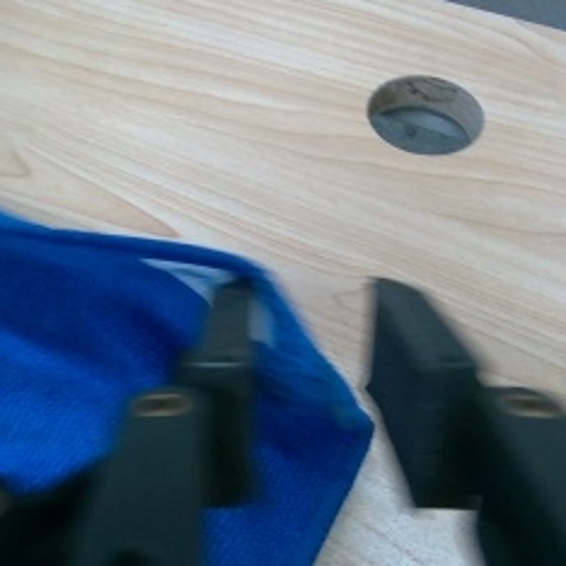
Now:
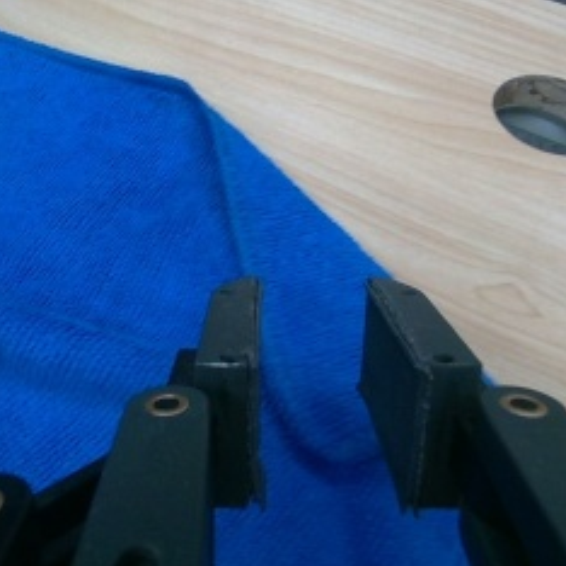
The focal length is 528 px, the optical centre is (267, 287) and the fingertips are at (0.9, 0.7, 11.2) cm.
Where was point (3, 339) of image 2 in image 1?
out of view
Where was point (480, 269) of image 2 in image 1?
[340, 276]
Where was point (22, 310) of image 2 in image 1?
out of view
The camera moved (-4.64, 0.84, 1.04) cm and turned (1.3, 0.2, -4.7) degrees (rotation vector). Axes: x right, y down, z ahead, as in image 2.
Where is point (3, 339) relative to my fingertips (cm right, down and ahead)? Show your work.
In image 1: out of view, so can't triangulate
Depth by eye ~ 15.0 cm
Right of the camera = (x - centre x) * depth / focal length = (3 - 267) * 15.0 / 528 = -7.5 cm
Down from the camera = (y - centre y) * depth / focal length = (339 - 287) * 15.0 / 528 = 1.5 cm
Offset = (right, down, depth) - fingertips = (-7.5, 1.5, 15.0) - (0.9, 0.7, 11.2) = (-8.4, 0.8, 3.8) cm
If I closed now, would that point be between the fingertips? no
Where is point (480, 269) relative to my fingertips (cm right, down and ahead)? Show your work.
In image 1: (340, 276)
Lens distortion: small
Without the rotation = (340, 276) rotated by (-1.3, -0.2, 4.7) degrees = (338, 294)
Disparity in x = 338 - 480 = -142 px
Pixels from centre = 338 - 267 = 71 px
Depth = (focal length * move right - pixels from centre * move ahead) / disparity = (528 * (-4.64) - 71 * 1.04) / (-142) = (-2449.92 - 73.84) / (-142) = -2523.76 / (-142) = 17.8 cm
Right of the camera = (x - centre x) * depth / focal length = (480 - 267) * 17.8 / 528 = 7.2 cm
Down from the camera = (y - centre y) * depth / focal length = (269 - 287) * 17.8 / 528 = -0.6 cm
Offset = (right, down, depth) - fingertips = (7.2, -0.6, 17.8) - (0.9, 0.7, 11.2) = (6.3, -1.3, 6.6) cm
If I closed now, would that point be between the fingertips? no
